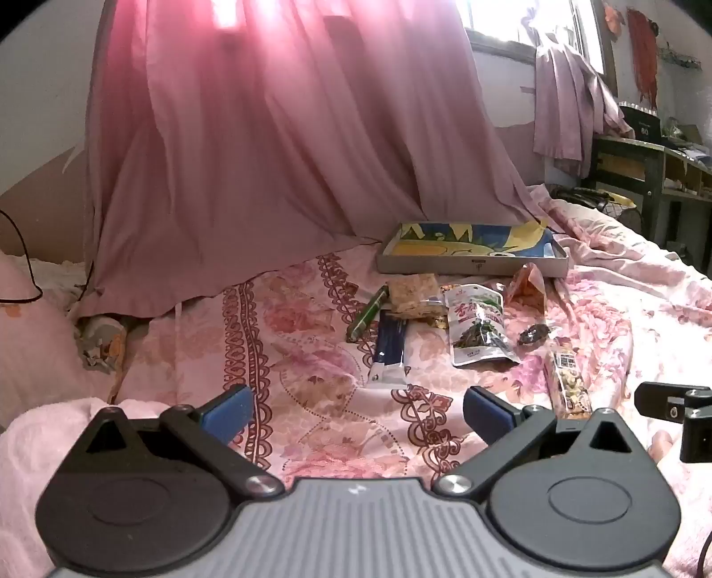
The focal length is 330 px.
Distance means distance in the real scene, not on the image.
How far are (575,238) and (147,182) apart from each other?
91.9 centimetres

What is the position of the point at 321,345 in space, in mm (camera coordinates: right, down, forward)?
(-48, 47, 427)

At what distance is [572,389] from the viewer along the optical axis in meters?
0.285

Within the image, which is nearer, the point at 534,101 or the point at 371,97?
the point at 371,97

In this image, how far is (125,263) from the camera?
20.74 inches

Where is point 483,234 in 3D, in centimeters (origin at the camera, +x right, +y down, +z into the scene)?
(29.5, -17.6, 73.1)

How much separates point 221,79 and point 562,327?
2.782ft

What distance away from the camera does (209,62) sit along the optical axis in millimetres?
539

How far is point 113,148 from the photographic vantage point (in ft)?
1.664

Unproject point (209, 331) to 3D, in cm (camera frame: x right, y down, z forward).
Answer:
(-23.0, 3.3, 47.1)

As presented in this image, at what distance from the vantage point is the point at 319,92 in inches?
23.86

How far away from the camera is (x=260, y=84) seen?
574mm

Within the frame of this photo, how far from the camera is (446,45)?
616mm

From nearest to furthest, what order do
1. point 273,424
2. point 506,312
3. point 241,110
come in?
point 273,424 < point 506,312 < point 241,110

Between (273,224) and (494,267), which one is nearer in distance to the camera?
(494,267)

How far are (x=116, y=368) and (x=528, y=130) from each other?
1.241 meters

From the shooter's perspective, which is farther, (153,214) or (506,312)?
(153,214)

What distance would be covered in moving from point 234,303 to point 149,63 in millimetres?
520

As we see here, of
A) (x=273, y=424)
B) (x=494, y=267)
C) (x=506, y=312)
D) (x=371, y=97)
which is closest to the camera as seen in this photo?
(x=273, y=424)

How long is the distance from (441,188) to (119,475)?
0.897 metres

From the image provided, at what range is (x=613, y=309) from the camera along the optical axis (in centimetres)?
42.7

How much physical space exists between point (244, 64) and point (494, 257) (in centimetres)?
69.3

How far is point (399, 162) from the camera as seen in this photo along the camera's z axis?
782 mm
